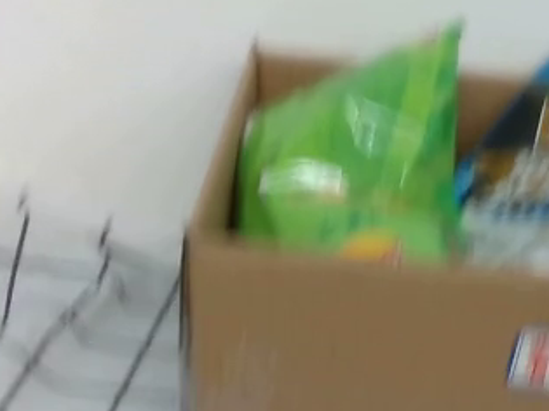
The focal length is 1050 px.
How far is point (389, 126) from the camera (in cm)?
49.7
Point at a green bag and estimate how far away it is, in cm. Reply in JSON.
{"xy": [347, 162], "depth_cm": 47.6}
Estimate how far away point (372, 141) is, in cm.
48.8
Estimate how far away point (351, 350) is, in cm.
38.3
